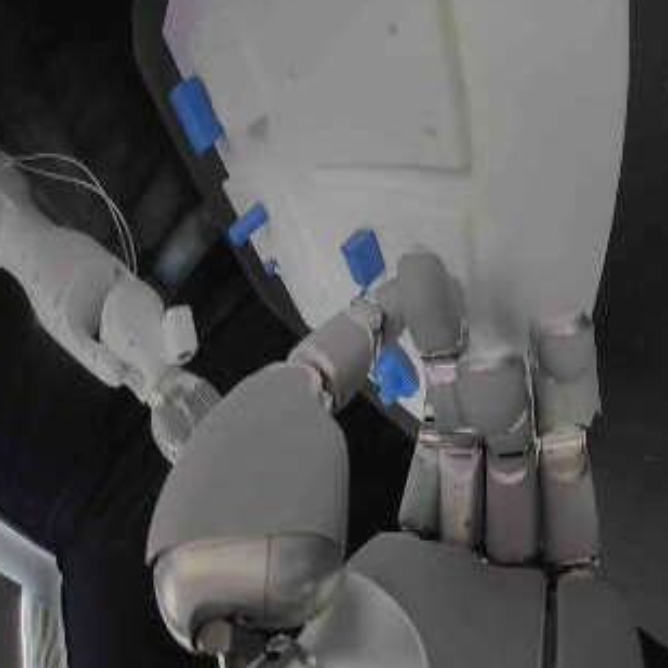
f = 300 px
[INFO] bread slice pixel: no bread slice in view
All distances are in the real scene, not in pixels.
[INFO] point-to-point distance the spot at x=264, y=98–the spot at x=141, y=476: 142.8 centimetres
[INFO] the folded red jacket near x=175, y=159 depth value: no folded red jacket in view
